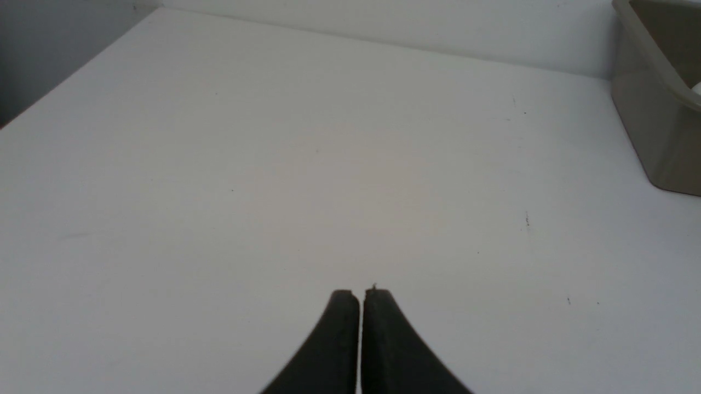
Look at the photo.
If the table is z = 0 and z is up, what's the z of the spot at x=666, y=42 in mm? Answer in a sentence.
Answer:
It's 60 mm up.
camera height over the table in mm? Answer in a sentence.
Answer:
It's 233 mm up.
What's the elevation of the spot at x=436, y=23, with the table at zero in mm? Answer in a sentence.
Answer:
Its height is 30 mm.
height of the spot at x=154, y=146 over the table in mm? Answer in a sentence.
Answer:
It's 0 mm up.
